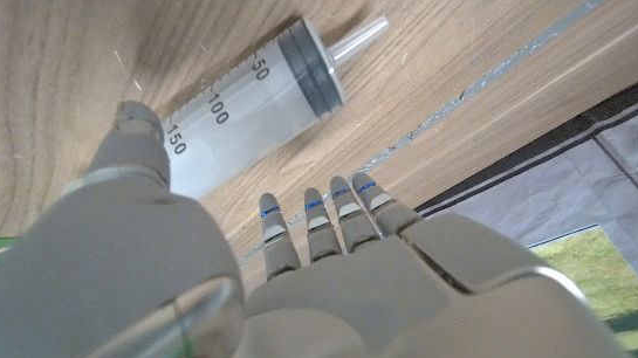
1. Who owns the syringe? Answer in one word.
Unknown
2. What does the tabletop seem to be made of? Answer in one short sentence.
It seems to be made of wood or a wood-look laminate.
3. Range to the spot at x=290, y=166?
0.274 m.
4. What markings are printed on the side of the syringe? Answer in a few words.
Black numbers and scale lines
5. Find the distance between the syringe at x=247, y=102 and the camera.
0.140 m.
